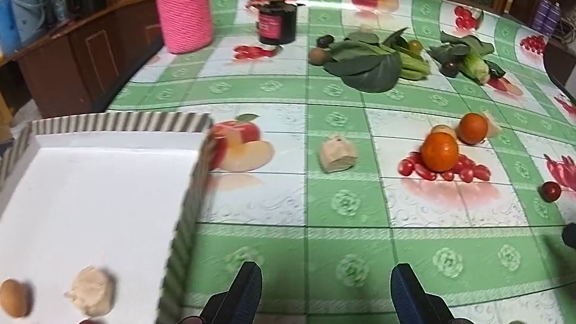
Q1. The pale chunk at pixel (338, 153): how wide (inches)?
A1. 1.1 inches

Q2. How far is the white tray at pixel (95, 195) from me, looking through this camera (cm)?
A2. 17.7 centimeters

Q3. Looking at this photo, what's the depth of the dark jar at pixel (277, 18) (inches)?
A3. 13.2 inches

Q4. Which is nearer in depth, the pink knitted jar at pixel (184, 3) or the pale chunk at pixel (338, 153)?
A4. the pale chunk

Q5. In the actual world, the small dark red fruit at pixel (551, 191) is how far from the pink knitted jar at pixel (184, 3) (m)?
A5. 0.487 meters

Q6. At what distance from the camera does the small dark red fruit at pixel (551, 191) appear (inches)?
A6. 8.6 inches

